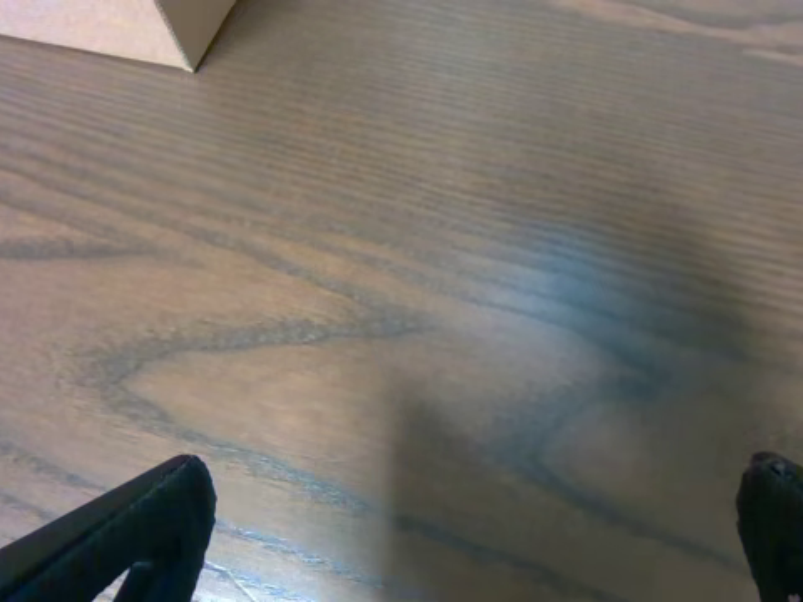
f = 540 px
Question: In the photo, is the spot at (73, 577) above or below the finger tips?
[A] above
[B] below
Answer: [B]

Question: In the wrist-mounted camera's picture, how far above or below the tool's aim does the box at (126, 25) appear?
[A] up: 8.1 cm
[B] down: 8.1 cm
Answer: [A]

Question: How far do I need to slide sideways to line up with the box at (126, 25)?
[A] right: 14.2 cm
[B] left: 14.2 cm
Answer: [B]

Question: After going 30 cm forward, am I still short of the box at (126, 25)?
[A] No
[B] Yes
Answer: [A]

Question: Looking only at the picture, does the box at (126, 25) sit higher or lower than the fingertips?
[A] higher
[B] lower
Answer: [A]

